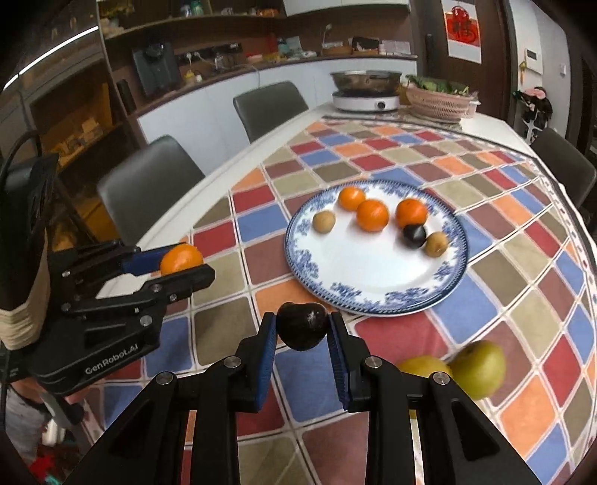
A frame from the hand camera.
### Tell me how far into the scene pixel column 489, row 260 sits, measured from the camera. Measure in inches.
8.2 in

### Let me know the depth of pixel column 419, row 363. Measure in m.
0.128 m

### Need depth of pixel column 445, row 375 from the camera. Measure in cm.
6.3 cm

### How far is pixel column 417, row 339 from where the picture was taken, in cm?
17.6 cm

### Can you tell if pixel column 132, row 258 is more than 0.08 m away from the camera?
yep

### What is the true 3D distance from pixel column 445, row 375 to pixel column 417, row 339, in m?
0.127 m

